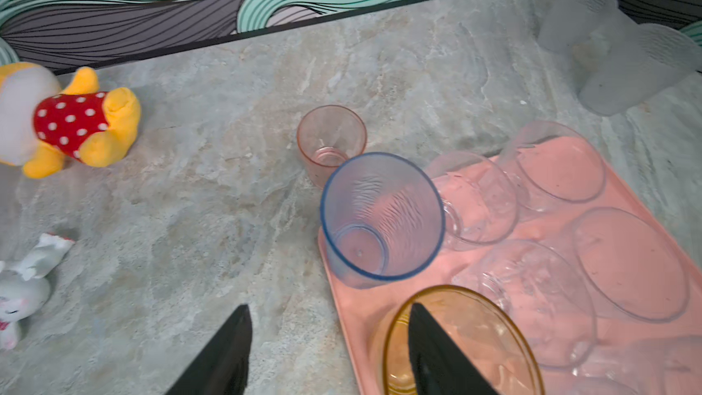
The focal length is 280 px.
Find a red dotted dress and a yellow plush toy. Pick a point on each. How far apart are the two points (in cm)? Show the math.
Red dotted dress: pixel (69, 116), depth ≈ 31.4 cm
Yellow plush toy: pixel (25, 123), depth ≈ 31.2 cm
Gap across the image ≈ 4.8 cm
Depth gap = 31.4 - 31.2 = 0.2 cm
Distance = √(gap across the image² + depth gap²) = √(4.8² + 0.2²) = 4.8 cm
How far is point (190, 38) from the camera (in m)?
0.484
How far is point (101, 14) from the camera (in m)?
0.416
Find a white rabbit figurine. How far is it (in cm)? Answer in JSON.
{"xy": [47, 253], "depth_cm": 28.3}
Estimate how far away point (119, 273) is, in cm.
29.7
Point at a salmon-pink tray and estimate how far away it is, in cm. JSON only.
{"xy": [361, 306], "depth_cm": 28.3}
